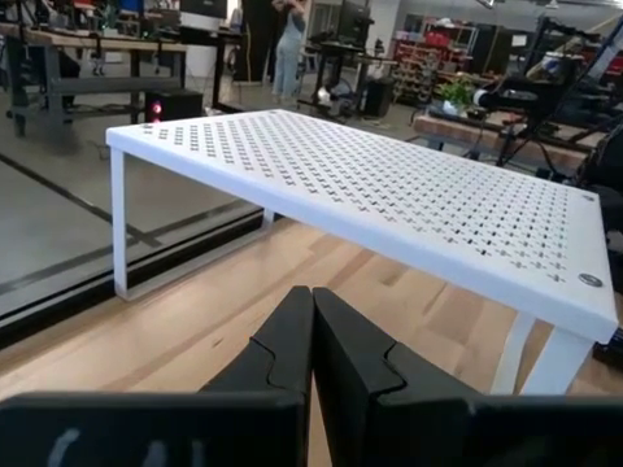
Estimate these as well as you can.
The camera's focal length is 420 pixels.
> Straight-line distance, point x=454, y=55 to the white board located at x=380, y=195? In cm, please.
515.3 cm
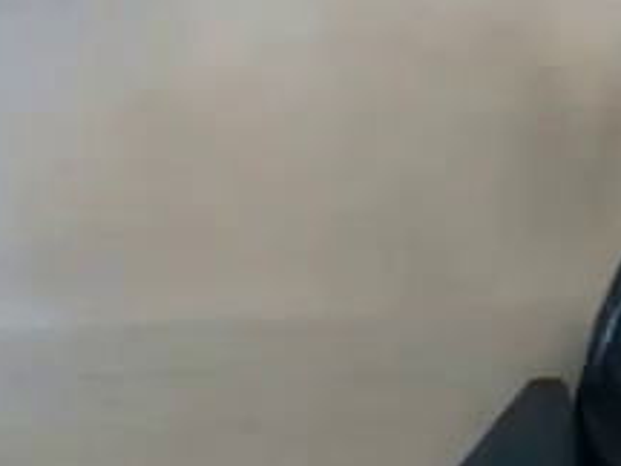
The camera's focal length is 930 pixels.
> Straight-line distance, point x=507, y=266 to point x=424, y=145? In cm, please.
2.0 cm
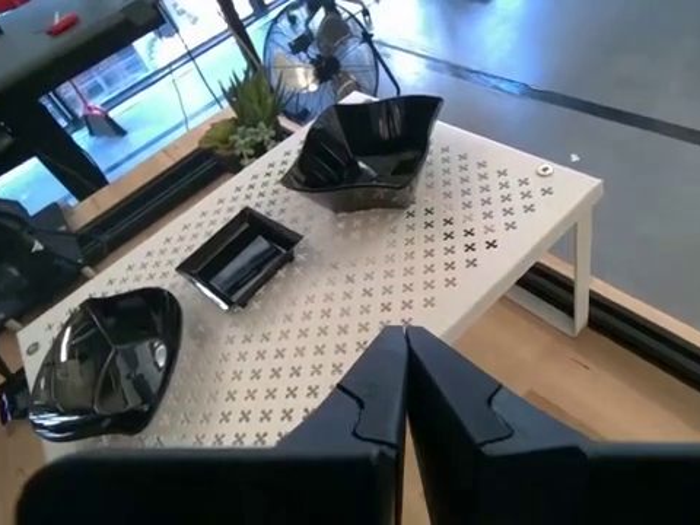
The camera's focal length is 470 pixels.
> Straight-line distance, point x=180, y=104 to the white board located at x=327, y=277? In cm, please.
327.6 cm
